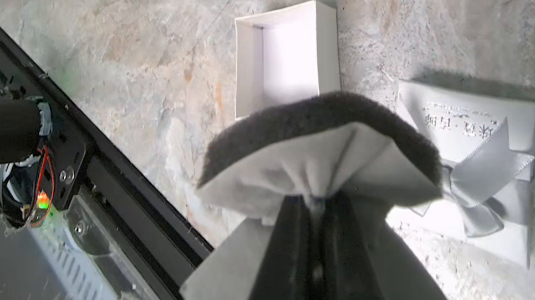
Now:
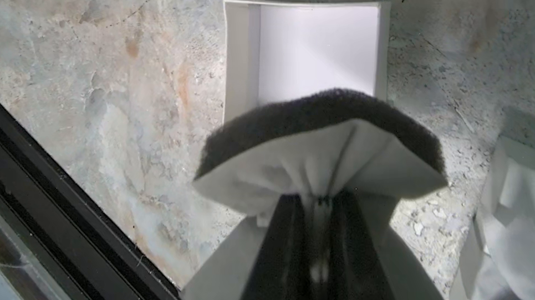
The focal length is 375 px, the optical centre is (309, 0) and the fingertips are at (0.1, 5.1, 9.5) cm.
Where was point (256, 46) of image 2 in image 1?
[261, 55]
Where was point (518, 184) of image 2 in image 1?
[409, 96]
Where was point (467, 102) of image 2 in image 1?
[387, 63]
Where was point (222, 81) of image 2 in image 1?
[238, 82]
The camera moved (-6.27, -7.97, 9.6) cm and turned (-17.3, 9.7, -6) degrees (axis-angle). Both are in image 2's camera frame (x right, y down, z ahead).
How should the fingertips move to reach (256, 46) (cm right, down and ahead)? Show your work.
Match in image 1: (261, 55)
Lens distortion: small
Corrected for the turn = (261, 55) rotated by (17.3, -9.7, 6) degrees = (194, -68)
Parallax in y = -68 − 46 = -114 px
Pixels from centre = -68 − 0 = -68 px
Depth = (focal length × move down − pixels from centre × move ahead) / parallax = (375 × (-7.97) − (-68) × 9.6) / (-114) = (-2988.75 − (-652.8)) / (-114) = -2335.95 / (-114) = 20.5 cm
Right of the camera ≈ -2.9 cm
Down from the camera ≈ 2.3 cm
Offset = (right, down, depth) − fingertips = (-2.9, 2.3, 20.5) − (0.1, 5.1, 9.5) = (-3.0, -2.8, 11.0) cm
Would the fingertips close on that exact spot? no
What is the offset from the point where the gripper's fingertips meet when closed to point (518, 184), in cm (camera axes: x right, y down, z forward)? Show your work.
Match in image 1: (409, 96)
Lens distortion: small
Corrected for the turn = (409, 96) rotated by (17.3, -9.7, 6) degrees = (337, -14)
Parallax in y = -14 − 184 = -198 px
Pixels from centre = -14 − 0 = -14 px
Depth = (focal length × move down − pixels from centre × move ahead) / parallax = (375 × (-7.97) − (-14) × 9.6) / (-198) = (-2988.75 − (-134.4)) / (-198) = -2854.35 / (-198) = 14.4 cm
Right of the camera ≈ 8.0 cm
Down from the camera ≈ 6.6 cm
Offset = (right, down, depth) − fingertips = (8.0, 6.6, 14.4) − (0.1, 5.1, 9.5) = (7.9, 1.5, 4.9) cm
Would the fingertips close on that exact spot? no
